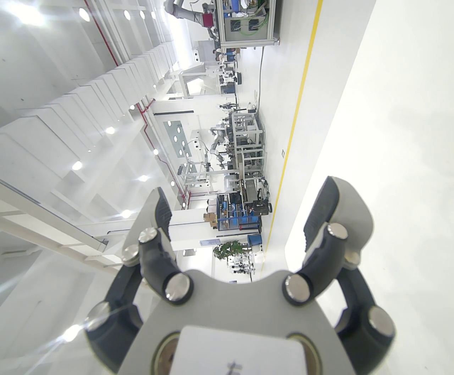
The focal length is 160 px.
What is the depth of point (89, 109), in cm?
296.1
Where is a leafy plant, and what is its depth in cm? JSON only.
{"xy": [227, 250], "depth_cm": 594.5}
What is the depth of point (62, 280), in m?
3.67
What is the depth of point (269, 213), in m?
4.42
